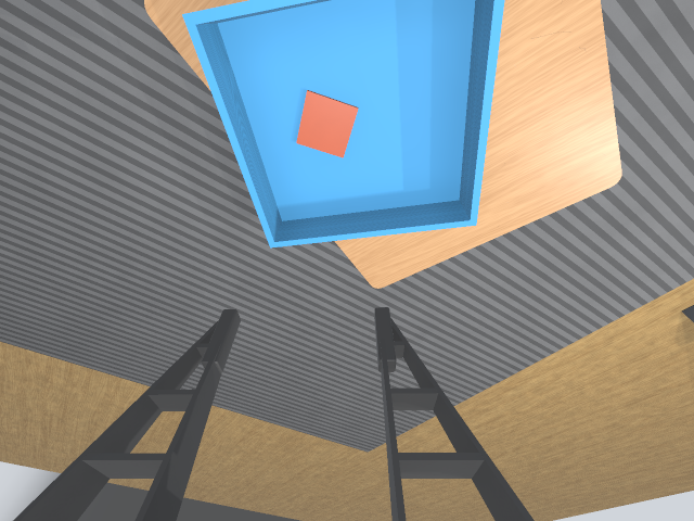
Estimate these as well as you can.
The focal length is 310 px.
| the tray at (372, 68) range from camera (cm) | 26.1 |
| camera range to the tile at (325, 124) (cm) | 28.7 |
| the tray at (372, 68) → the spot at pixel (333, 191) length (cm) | 11.9 |
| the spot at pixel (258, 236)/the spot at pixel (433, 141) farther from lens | spot at pixel (258, 236) |
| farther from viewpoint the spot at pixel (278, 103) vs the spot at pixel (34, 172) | spot at pixel (34, 172) |
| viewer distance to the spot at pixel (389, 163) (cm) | 31.2 |
